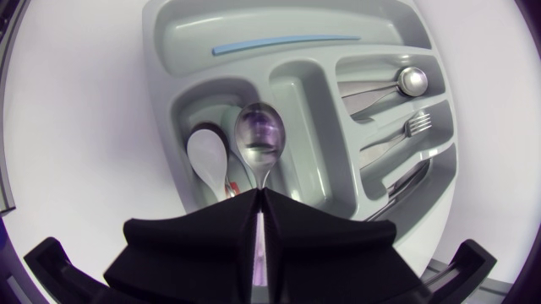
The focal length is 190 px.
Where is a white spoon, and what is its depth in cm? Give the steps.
Position in the image: (209, 156)
Edges: (194, 170), (228, 158)
Apparent span = sqrt((228 - 194)^2 + (170 - 158)^2) = 36 px
Physical span ≈ 2.5 cm
Distance = focal length * physical span / apparent span = 190 * 2.5 / 36 = 13.2 cm
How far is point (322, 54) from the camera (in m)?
0.123
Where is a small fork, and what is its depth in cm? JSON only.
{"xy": [414, 126], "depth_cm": 20.9}
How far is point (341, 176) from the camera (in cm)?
14.0
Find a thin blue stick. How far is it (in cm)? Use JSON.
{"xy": [283, 40], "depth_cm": 16.1}
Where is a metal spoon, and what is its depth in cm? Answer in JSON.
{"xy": [259, 136], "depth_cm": 10.0}
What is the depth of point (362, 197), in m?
0.131
